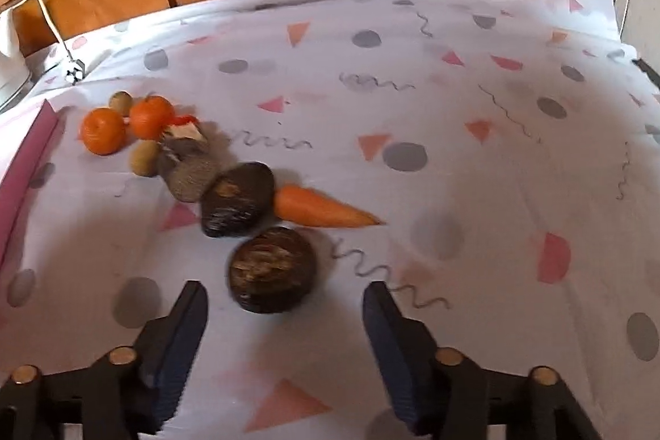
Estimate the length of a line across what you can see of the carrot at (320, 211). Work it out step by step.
Physical span ~ 5.4 cm
Opposite edges: (274, 198), (369, 225)
Apparent span = sqrt((369 - 274)**2 + (225 - 198)**2) = 99 px
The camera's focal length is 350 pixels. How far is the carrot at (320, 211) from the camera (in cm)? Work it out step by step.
Distance = focal length * physical span / apparent span = 350 * 5.4 / 99 = 19.1 cm
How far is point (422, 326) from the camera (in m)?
0.087
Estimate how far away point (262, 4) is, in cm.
44.2
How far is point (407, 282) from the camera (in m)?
0.163
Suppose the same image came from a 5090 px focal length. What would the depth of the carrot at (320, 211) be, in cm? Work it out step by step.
Distance = focal length * physical span / apparent span = 5090 * 5.4 / 99 = 277.6 cm
